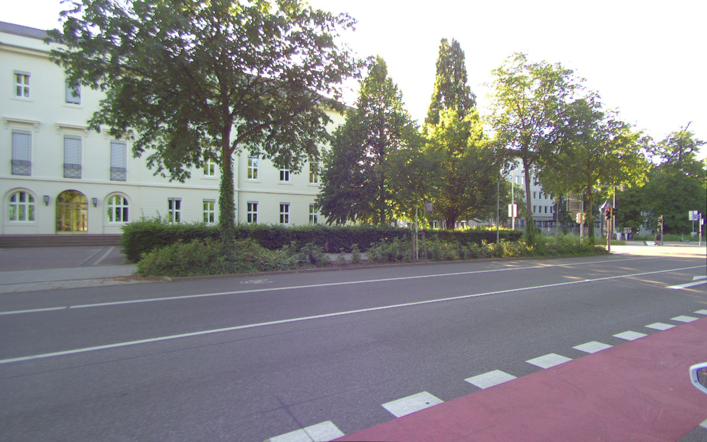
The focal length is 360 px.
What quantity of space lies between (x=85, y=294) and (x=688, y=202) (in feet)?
238

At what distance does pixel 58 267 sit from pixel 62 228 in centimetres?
1695

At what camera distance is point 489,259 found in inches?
688

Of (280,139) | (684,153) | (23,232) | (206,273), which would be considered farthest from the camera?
(684,153)

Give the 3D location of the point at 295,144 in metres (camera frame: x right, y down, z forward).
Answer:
(-2.14, -2.67, 12.81)

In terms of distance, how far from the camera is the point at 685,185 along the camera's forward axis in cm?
5359

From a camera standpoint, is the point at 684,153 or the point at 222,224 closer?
the point at 222,224

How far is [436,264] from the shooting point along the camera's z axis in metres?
14.8

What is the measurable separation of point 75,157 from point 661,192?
7231 cm

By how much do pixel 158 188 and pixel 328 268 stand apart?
72.6 feet

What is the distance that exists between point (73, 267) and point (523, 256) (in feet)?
65.4

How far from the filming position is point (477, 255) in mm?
18392

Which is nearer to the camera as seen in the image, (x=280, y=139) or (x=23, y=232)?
(x=280, y=139)

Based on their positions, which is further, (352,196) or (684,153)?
(684,153)

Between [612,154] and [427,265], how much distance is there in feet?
51.6

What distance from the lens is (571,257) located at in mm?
18354

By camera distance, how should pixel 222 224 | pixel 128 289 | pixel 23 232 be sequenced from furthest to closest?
pixel 23 232 → pixel 222 224 → pixel 128 289

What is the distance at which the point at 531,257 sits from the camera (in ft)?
61.1

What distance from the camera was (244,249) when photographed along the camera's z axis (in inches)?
549

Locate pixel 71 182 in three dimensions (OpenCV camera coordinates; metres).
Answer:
(-20.74, -2.87, 26.38)

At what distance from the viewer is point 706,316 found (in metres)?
6.13

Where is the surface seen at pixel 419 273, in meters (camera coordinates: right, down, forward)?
(2.04, 1.53, 11.64)

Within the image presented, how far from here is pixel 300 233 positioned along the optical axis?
64.5 ft
